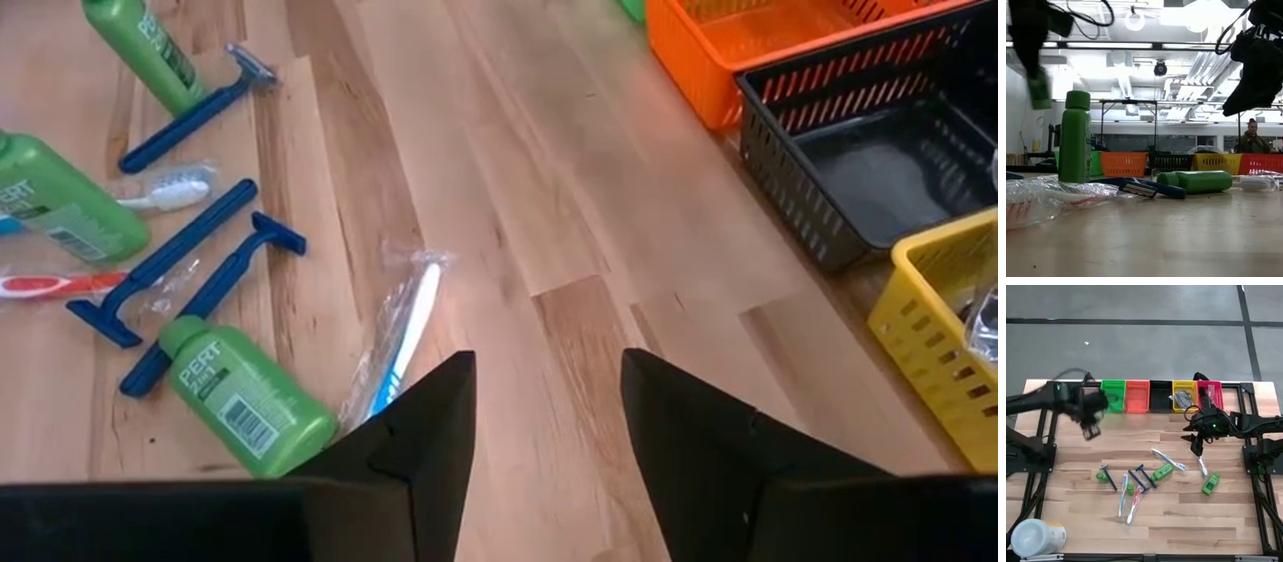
[request] Where along the depth axis is the surface at column 142, row 424, counting from the camera? I need it in cm. Leave out the unit.
[reply] 24.5
[request] How far is the surface at column 479, row 23 beyond the wrapped toothbrush at column 396, row 337 as seen from the camera? I need it in cm. Leave out the unit.
[reply] 12.5
[request] how far away is the surface at column 42, row 123 from the camera in this shot
I need it in cm. Leave out the unit.
[reply] 36.5
[request] ok so the surface at column 749, row 467 and the surface at column 256, row 158, which one is further away from the camera in this shot
[reply] surface at column 256, row 158
